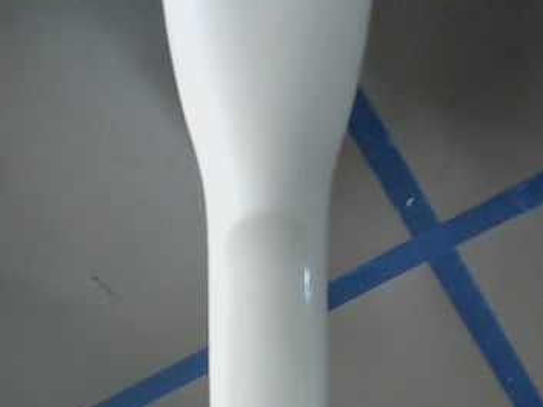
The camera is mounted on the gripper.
Prompt: What distance separates pixel <79, 349> from the camera?
Response: 25.0 cm.

Prompt: How far away from the viewer does pixel <111, 174> sit?
Response: 22.4 cm.

Prompt: Which of pixel <331, 56> and pixel <514, 272> is at the greater distance from the camera?
Response: Pixel <514, 272>.

Prompt: the depth at pixel <93, 105>?
Response: 21.5 cm.

Prompt: In the actual world, pixel <111, 174> is how far from pixel <514, 272>?
Response: 13.5 cm.

Prompt: Depth to pixel <513, 225>, please.
Response: 23.3 cm.

Prompt: Depth to pixel <382, 111>, please.
Response: 21.8 cm.

